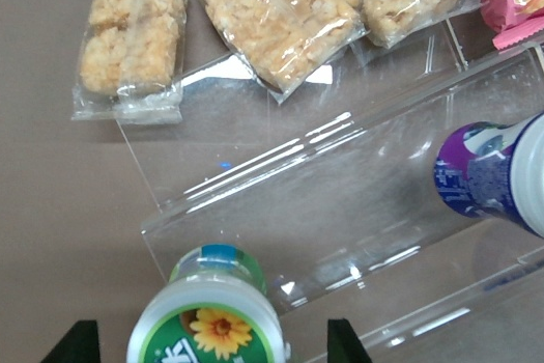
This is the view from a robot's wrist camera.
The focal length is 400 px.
> If a marble started at the purple gum located at (513, 173) and rolled straight toward the right edge of the photo, would it cross the photo's centre line?
1) yes
2) no
2)
> If this photo were flipped top-to-bottom, would the green gum located at (206, 356) be to the left or right of the purple gum located at (513, 173)?
1) left
2) right
1)
